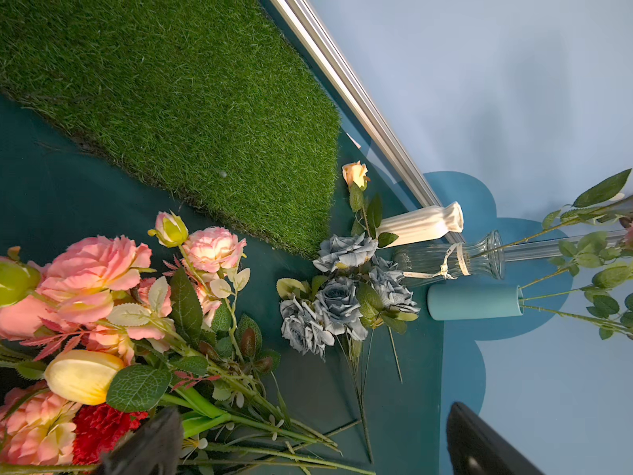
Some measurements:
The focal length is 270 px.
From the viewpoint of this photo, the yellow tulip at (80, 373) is 17.9 cm away.
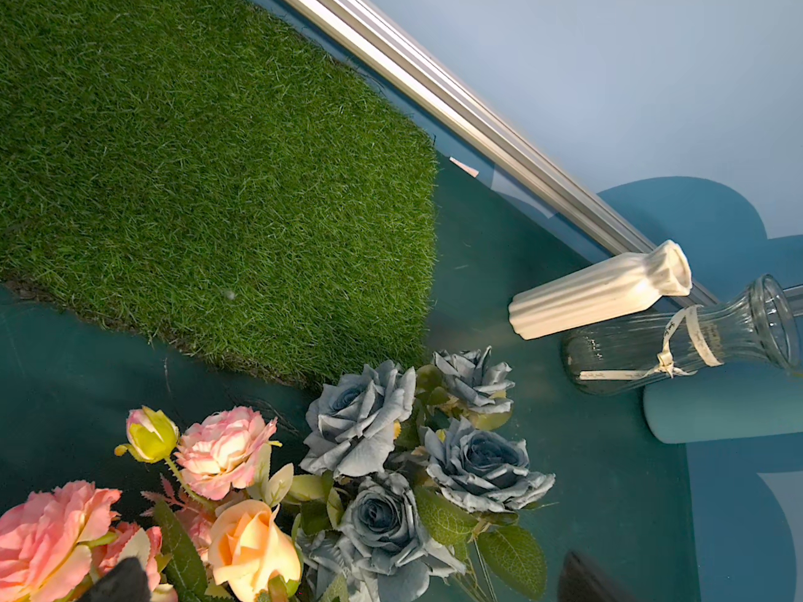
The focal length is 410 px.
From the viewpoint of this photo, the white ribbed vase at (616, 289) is 41.7 cm away.
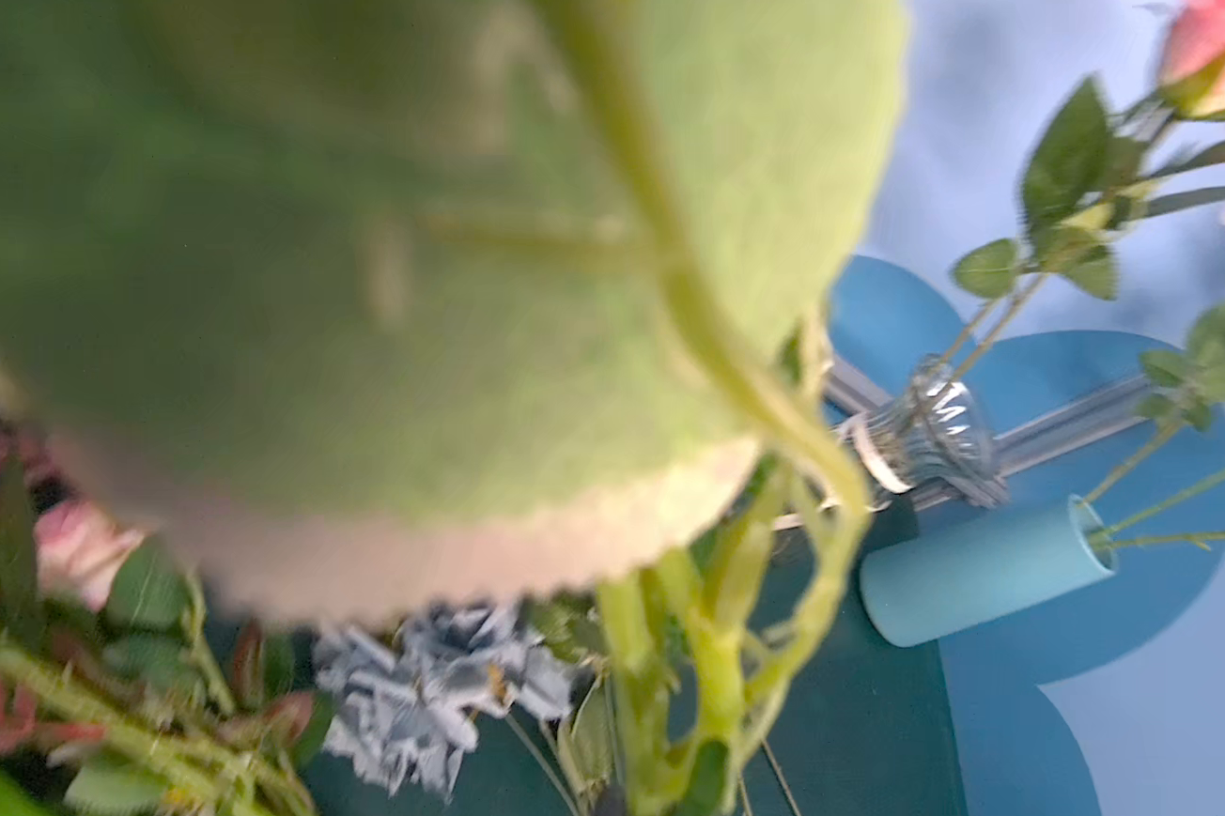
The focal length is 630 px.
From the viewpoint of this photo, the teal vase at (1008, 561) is 54.3 cm away.
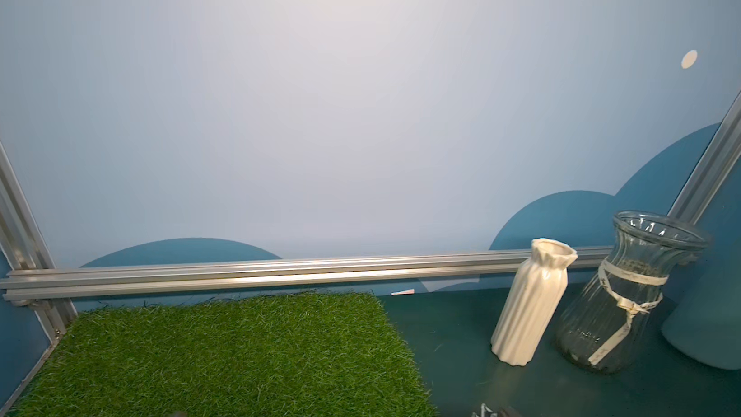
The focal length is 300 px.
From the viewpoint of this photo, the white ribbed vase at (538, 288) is 39.1 cm away.
